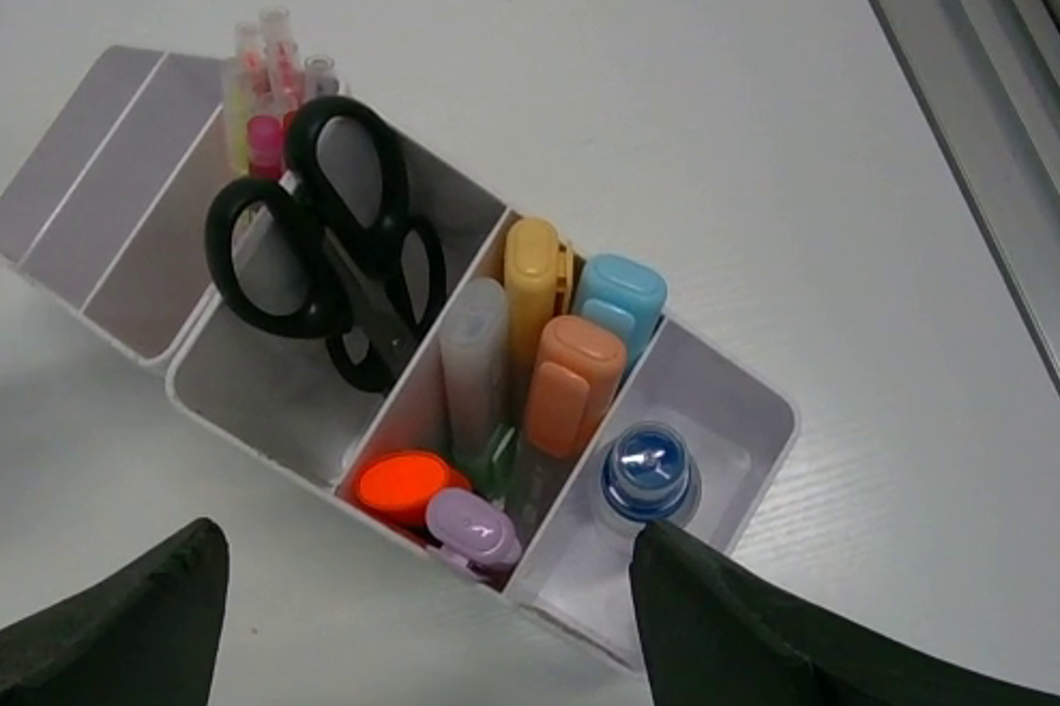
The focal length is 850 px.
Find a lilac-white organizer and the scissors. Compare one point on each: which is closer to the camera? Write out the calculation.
Lilac-white organizer: pixel (97, 219), depth ≈ 29.1 cm
Scissors: pixel (350, 260), depth ≈ 23.7 cm
Compare the depths: 23.7 < 29.1
Closer: scissors
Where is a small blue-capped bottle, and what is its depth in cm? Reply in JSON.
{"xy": [651, 481], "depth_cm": 18.4}
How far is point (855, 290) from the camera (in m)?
0.316
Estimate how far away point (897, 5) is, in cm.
34.6
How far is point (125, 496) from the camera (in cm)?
35.4
